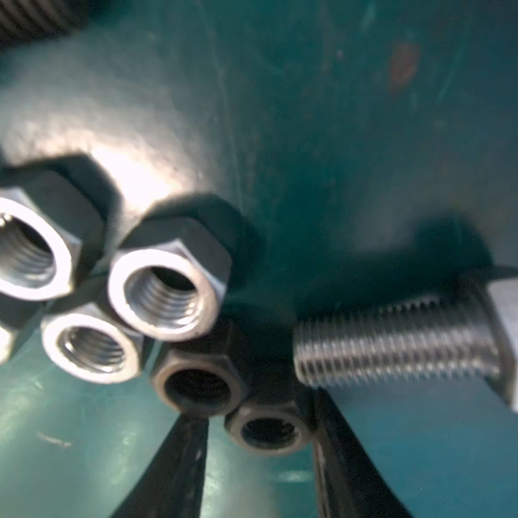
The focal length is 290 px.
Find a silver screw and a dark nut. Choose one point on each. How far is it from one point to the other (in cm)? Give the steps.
Silver screw: pixel (496, 333), depth: about 5.5 cm
Dark nut: pixel (206, 396), depth: about 7.8 cm
Offset across the image: about 6.2 cm
Depth offset = 7.8 - 5.5 = 2.3 cm
Distance = sqrt(offset across the image^2 + depth offset^2) = sqrt(6.2^2 + 2.3^2) = 6.6 cm
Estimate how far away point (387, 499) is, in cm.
5.8
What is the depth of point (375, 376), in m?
0.064
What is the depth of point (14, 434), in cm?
11.2
